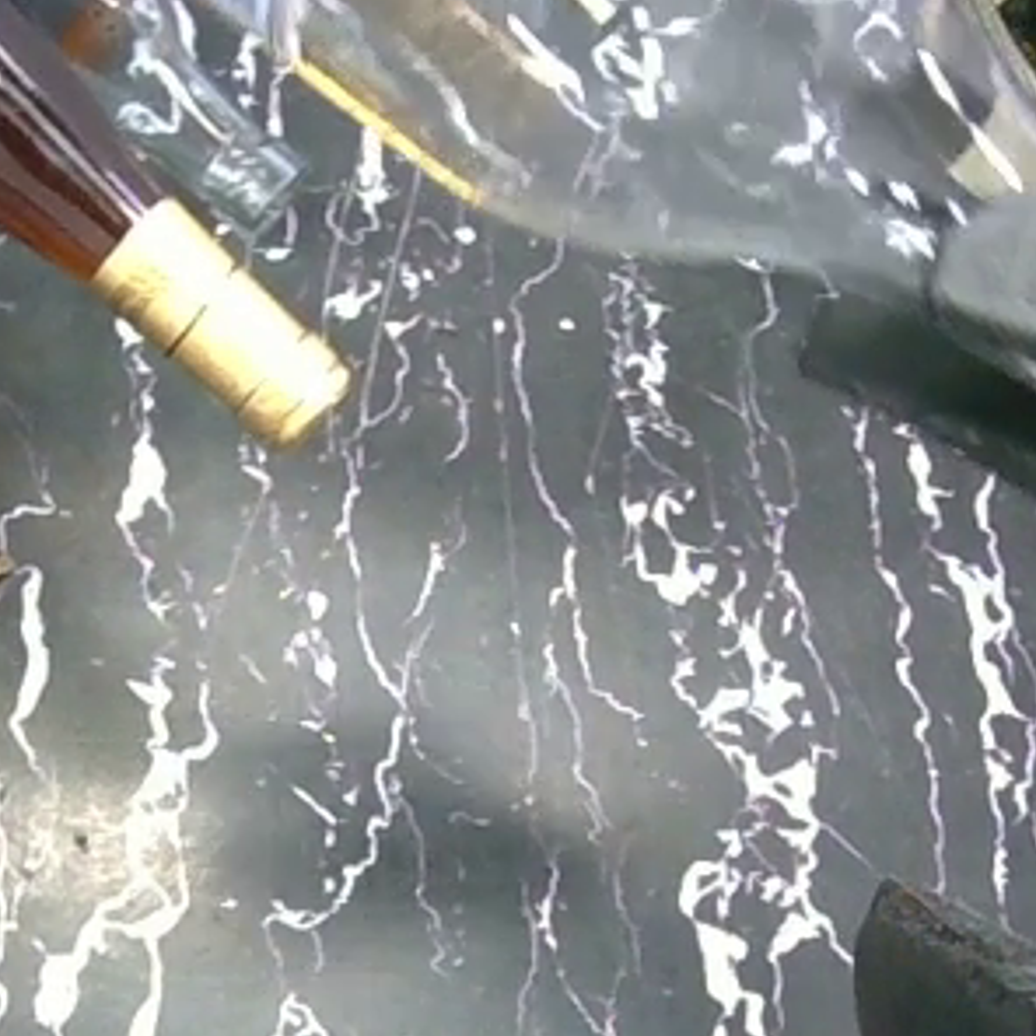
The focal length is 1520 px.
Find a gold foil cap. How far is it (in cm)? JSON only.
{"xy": [173, 281], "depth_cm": 35.5}
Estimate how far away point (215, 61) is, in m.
0.532
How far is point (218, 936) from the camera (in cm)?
46.7
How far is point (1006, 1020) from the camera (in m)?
0.110
